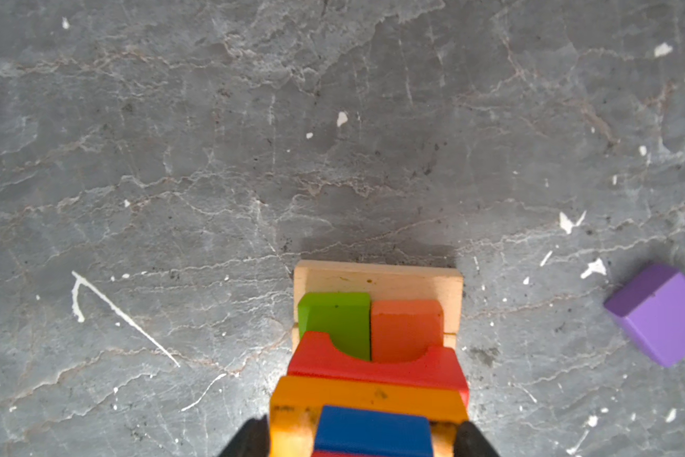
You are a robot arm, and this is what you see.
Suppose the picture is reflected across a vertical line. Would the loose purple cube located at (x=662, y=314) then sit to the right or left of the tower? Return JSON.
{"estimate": "left"}

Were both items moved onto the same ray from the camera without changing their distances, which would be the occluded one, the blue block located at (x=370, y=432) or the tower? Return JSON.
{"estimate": "the tower"}

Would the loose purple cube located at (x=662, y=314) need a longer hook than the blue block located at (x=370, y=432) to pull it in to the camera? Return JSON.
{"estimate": "yes"}

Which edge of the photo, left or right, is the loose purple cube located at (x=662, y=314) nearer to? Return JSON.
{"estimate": "right"}

